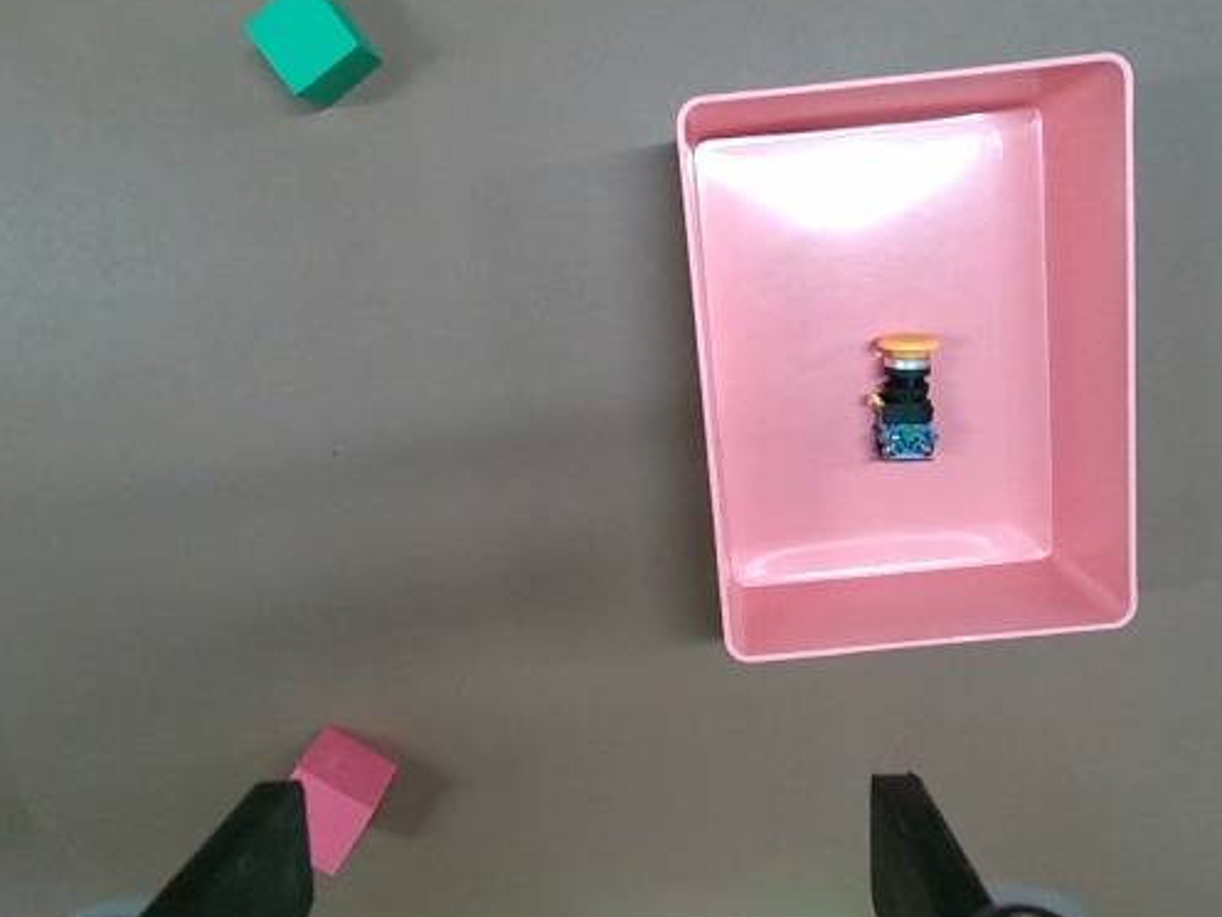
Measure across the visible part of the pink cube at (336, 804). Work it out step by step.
True size ≈ 5.9 cm
Edges: (291, 777), (367, 823)
Size in pixels = sqrt((367 - 291)^2 + (823 - 777)^2) = 89 px
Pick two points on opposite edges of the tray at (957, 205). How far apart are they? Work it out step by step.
True size ≈ 25.3 cm
Edges: (703, 378), (1132, 339)
Size in pixels = sqrt((1132 - 703)^2 + (378 - 339)^2) = 431 px
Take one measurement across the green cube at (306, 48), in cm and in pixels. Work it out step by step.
True size ≈ 5.4 cm
Edges: (276, 73), (347, 16)
Size in pixels = sqrt((347 - 276)^2 + (73 - 16)^2) = 91 px
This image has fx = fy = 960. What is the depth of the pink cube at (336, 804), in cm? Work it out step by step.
Distance from the camera = focal length * true size / size in pixels = 960 * 5.9 / 89 = 63.6 cm
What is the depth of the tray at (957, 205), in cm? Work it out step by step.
Distance from the camera = focal length * true size / size in pixels = 960 * 25.3 / 431 = 56.4 cm
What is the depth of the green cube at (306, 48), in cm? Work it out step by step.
Distance from the camera = focal length * true size / size in pixels = 960 * 5.4 / 91 = 57.0 cm
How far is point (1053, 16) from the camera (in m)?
0.58
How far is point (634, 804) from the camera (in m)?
0.70
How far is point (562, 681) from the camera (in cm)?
67.9
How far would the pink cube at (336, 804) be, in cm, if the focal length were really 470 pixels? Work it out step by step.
Distance from the camera = focal length * true size / size in pixels = 470 * 5.9 / 89 = 31.2 cm
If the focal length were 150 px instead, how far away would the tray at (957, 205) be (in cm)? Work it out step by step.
Distance from the camera = focal length * true size / size in pixels = 150 * 25.3 / 431 = 8.8 cm
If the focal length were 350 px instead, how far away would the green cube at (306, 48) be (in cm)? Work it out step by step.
Distance from the camera = focal length * true size / size in pixels = 350 * 5.4 / 91 = 20.8 cm
